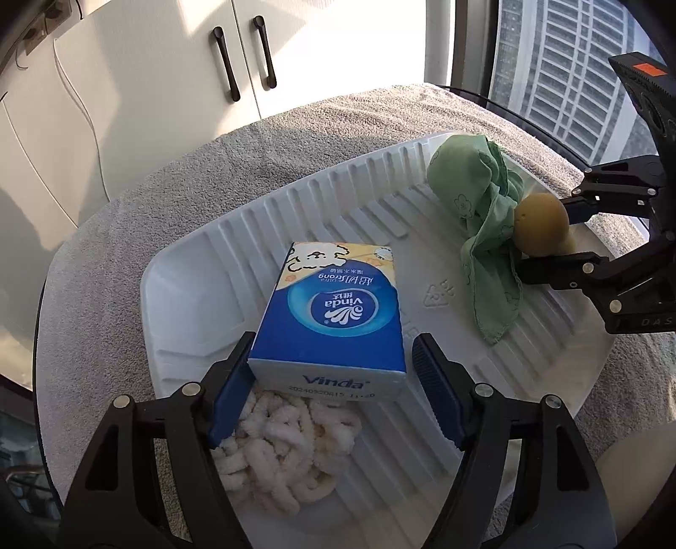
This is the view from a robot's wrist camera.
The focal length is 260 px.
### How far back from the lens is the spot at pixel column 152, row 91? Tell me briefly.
It's roughly 0.232 m from the lens.

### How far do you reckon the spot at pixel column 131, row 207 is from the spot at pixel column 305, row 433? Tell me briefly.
It comes to 0.296 m.

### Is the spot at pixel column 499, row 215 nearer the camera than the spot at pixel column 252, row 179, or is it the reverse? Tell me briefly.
It looks like the spot at pixel column 499, row 215 is nearer.

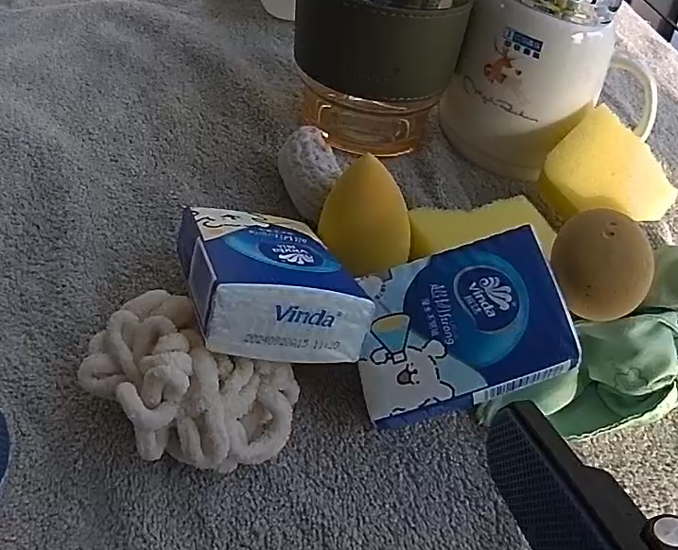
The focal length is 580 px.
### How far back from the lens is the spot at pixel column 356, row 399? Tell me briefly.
It's roughly 0.213 m from the lens.

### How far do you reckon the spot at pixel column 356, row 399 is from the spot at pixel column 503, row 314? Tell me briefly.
It comes to 0.062 m.

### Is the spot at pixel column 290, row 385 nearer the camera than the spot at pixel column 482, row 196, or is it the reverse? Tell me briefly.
It looks like the spot at pixel column 290, row 385 is nearer.

